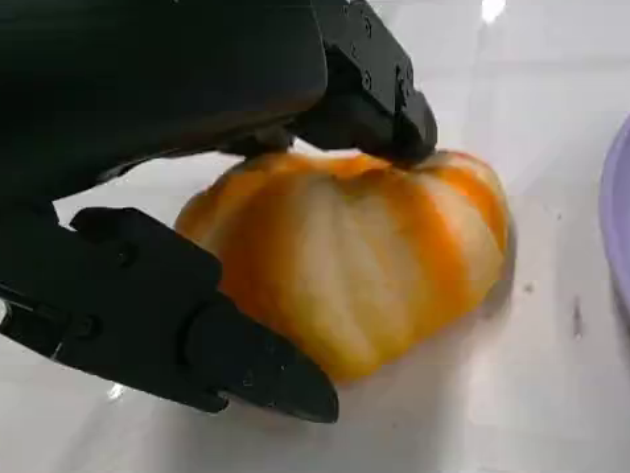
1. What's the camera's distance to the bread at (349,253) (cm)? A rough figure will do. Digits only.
13
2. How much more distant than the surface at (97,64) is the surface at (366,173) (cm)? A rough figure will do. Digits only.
9
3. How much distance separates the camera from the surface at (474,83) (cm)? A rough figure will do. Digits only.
25
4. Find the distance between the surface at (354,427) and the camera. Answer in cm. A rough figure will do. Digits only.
14
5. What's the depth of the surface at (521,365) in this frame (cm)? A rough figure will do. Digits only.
14
